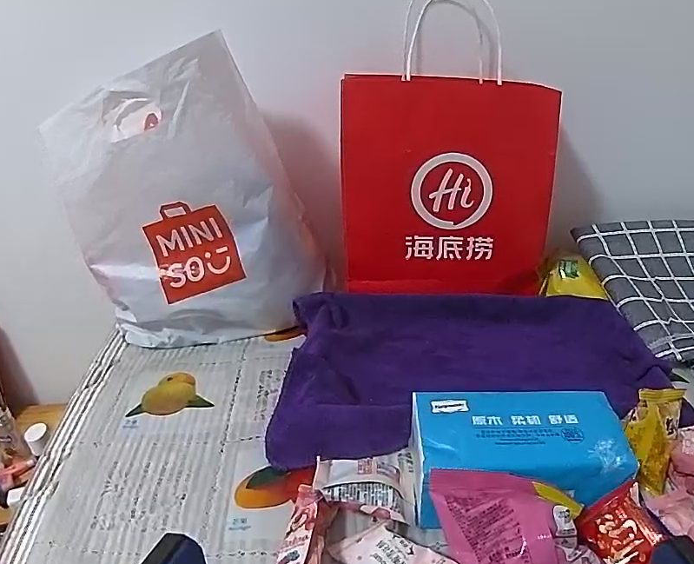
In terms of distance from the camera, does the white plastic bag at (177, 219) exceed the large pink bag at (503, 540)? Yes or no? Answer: yes
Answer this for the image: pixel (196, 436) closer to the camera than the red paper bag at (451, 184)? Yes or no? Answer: yes
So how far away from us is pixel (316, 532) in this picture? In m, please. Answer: Roughly 0.316 meters from the viewpoint.
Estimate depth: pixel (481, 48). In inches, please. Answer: Close to 23.2 inches.
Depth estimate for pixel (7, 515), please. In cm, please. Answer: Pixel (7, 515) sits about 54.8 centimeters away.
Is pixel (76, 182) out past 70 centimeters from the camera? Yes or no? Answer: no
